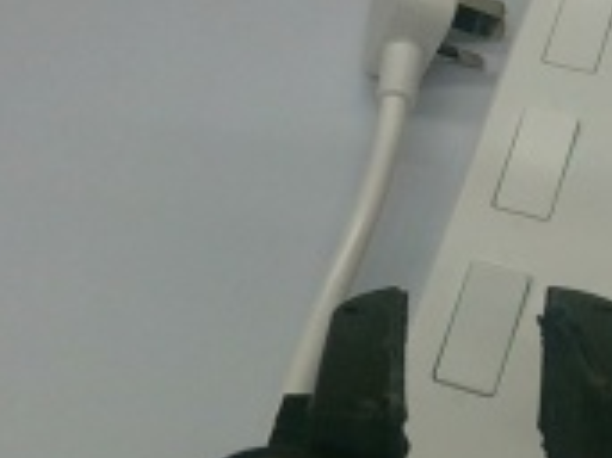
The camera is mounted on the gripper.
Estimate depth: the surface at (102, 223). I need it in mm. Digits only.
231

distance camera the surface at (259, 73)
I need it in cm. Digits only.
25

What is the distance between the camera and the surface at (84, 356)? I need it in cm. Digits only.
21

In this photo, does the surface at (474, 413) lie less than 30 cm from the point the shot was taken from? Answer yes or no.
yes

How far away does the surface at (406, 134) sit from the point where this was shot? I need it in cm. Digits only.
23

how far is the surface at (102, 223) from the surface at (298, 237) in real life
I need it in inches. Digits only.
2

